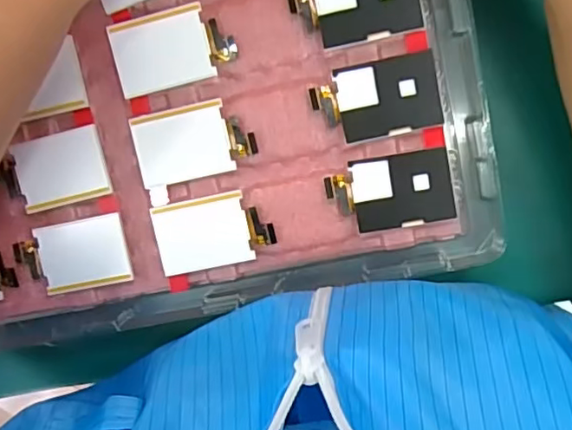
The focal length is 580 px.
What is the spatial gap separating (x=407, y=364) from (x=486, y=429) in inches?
1.28

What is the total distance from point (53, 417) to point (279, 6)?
212 millimetres

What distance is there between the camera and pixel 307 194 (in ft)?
0.93

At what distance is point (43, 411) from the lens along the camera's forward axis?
0.26m

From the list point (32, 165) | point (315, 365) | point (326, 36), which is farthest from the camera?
point (32, 165)

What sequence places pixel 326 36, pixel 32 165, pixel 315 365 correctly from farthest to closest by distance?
pixel 32 165
pixel 326 36
pixel 315 365

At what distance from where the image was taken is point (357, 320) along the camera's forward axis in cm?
22.3

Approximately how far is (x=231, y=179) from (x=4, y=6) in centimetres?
12.2

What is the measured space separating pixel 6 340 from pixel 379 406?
223 mm

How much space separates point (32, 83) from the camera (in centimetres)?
23.9

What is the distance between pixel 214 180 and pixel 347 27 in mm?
96

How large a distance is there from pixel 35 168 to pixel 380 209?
0.17 meters

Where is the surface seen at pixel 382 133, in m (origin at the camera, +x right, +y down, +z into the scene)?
(0.045, -0.038, 0.268)

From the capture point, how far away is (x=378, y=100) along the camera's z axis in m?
0.27

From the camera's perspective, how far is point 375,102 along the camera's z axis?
0.876ft

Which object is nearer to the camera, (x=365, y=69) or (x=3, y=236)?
(x=365, y=69)

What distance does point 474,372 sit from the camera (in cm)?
20.5

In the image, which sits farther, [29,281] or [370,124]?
[29,281]

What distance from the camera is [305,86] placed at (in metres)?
0.27

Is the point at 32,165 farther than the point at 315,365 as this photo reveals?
Yes

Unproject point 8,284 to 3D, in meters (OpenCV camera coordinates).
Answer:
(-0.142, 0.036, 0.297)

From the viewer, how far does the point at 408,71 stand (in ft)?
0.86

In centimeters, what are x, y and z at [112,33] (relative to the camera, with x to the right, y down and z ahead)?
(-8.2, -8.6, 27.4)
